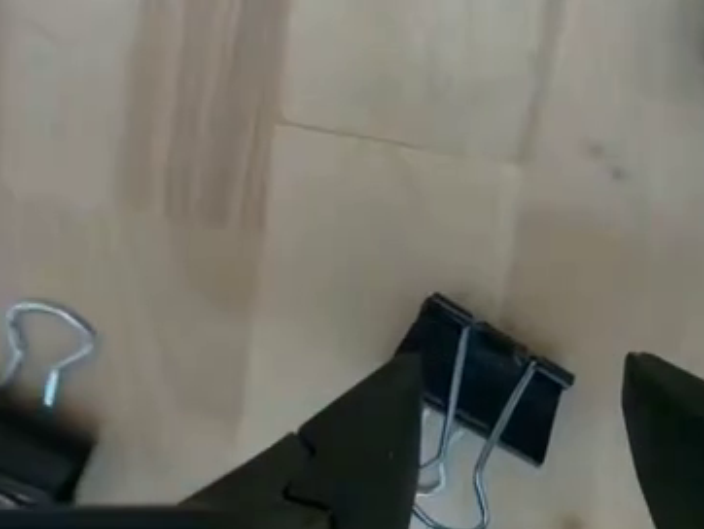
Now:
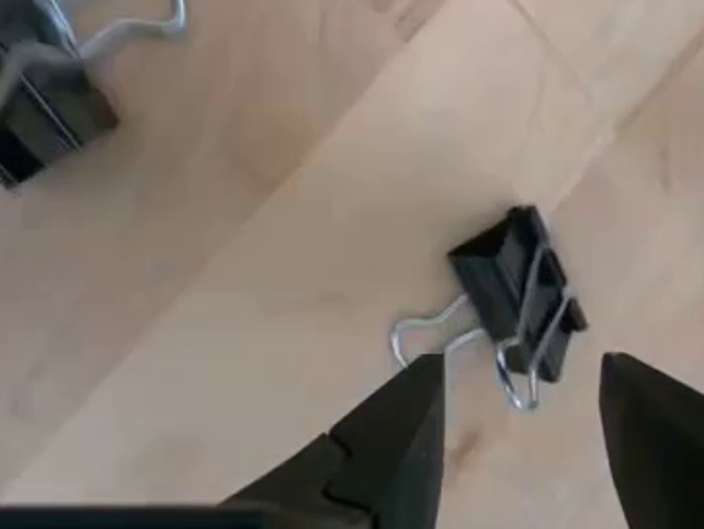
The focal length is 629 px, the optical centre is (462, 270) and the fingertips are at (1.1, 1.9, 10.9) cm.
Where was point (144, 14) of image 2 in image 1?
[64, 356]
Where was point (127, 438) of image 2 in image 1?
out of view
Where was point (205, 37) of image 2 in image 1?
[114, 338]
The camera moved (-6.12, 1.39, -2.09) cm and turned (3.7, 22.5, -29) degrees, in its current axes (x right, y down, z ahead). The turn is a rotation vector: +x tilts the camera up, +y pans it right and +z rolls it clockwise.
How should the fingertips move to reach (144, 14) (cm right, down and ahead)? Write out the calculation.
Match in image 1: (64, 356)
Lens distortion: small
Without the rotation = (64, 356) rotated by (-3.7, -22.5, 29) degrees = (-418, 64)
Shift in x = -418 − 144 = -562 px
Pixels from centre = -418 − 462 = -880 px
Depth = (focal length × move right − pixels from centre × move ahead) ÷ shift = (629 × (-6.12) − (-880) × (-2.09)) ÷ (-562) = (-3849.48 − 1839.2) ÷ (-562) = -5688.68 ÷ (-562) = 10.1 cm
Right of the camera = (x − centre x) × depth ÷ focal length = (144 − 462) × 10.1 ÷ 629 = -5.1 cm
Down from the camera = (y − centre y) × depth ÷ focal length = (14 − 270) × 10.1 ÷ 629 = -4.1 cm
From the fingertips = (right, down, depth) − fingertips = (-5.1, -4.1, 10.1) − (1.1, 1.9, 10.9) = (-6.2, -6.0, -0.8) cm
Is that point where the fingertips would close? no
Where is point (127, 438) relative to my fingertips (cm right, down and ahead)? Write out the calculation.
Match in image 1: out of view, so can't triangulate
Estimated depth ≈ 12.4 cm
Right of the camera = (x − centre x) × depth ÷ focal length = (127 − 462) × 12.4 ÷ 629 = -6.6 cm
Down from the camera = (y − centre y) × depth ÷ focal length = (438 − 270) × 12.4 ÷ 629 = 3.3 cm
From the fingertips = (right, down, depth) − fingertips = (-6.6, 3.3, 12.4) − (1.1, 1.9, 10.9) = (-7.7, 1.4, 1.5) cm
Is that point where the fingertips would close? no
